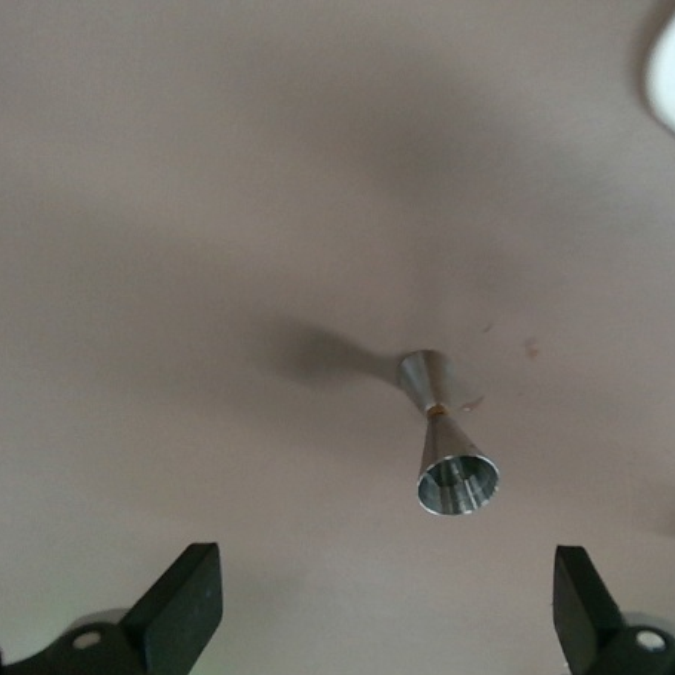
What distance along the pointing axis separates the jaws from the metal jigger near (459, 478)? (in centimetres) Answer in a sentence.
The gripper's remaining advance to be level with the metal jigger is 17.1 cm.

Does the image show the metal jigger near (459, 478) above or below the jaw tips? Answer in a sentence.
In the image, the metal jigger near (459, 478) is above the jaw tips.

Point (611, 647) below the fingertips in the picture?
Yes.

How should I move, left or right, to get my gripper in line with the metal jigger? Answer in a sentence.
The metal jigger lies to the gripper's right.

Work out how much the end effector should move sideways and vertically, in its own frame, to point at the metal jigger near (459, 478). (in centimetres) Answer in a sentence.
To center the metal jigger near (459, 478) on the tool axis, the gripper moves 3.1 cm to the right and 2.0 cm down.

